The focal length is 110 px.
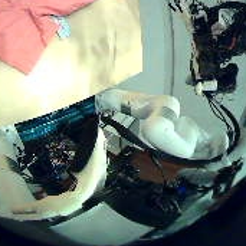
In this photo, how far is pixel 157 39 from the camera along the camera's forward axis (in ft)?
2.811

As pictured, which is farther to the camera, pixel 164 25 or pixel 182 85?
pixel 182 85

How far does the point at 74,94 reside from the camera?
1.061ft

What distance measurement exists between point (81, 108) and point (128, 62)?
334 millimetres

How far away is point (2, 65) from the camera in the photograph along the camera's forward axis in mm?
124

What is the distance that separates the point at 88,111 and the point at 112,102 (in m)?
0.115

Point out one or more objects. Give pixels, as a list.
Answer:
- small white label (61, 26)

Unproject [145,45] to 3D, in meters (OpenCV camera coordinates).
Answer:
(0.280, -0.736, 0.934)

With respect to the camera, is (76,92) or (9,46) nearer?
(9,46)

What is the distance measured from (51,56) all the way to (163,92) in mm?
1186

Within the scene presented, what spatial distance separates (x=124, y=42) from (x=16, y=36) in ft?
1.521

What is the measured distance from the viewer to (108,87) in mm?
453

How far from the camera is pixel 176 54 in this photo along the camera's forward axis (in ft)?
2.912

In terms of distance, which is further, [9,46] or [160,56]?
[160,56]

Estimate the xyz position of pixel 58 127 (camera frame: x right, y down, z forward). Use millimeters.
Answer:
(-226, 37, 389)

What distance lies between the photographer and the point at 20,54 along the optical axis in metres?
0.133

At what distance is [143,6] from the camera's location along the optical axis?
0.658 m

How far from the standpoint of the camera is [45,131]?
1.157 ft
